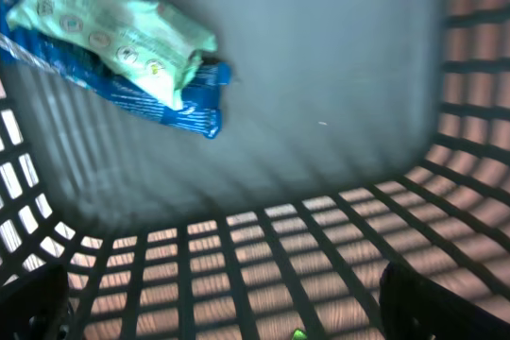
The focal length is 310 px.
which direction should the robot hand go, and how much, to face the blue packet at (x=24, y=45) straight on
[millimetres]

left by 131 / up by 58

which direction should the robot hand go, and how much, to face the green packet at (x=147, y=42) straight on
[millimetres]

left by 47 / up by 60

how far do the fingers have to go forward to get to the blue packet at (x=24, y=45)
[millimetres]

149

